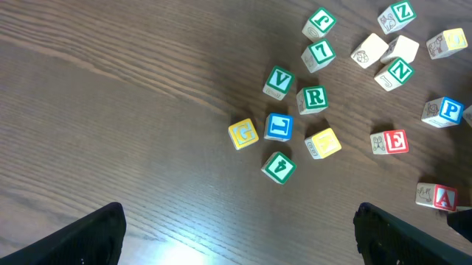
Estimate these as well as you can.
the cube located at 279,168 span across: 3.3 cm
